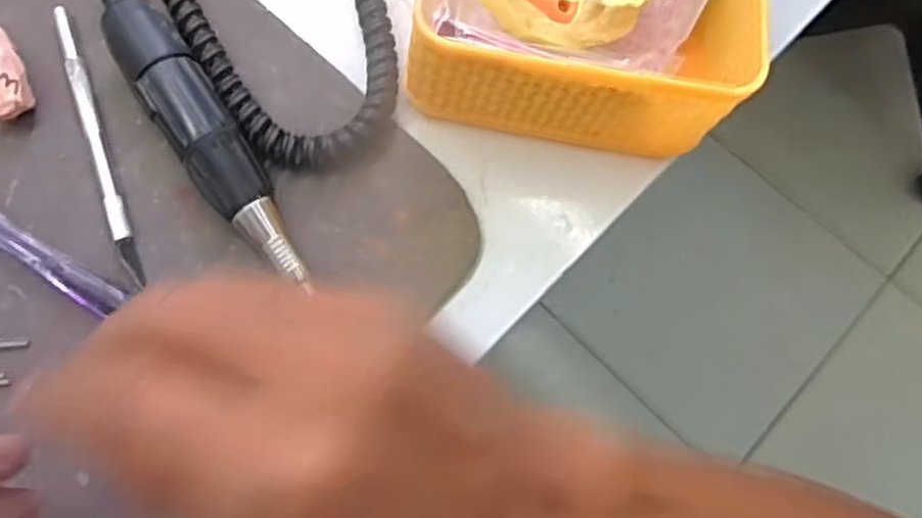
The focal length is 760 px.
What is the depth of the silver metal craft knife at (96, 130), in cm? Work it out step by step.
Opposite edges: (59, 5), (137, 287)
True size across the line of sight ~ 12.3 cm
Size in pixels = sqrt((137 - 59)**2 + (287 - 5)**2) = 293 px
Distance = focal length * true size / size in pixels = 760 * 12.3 / 293 = 31.9 cm
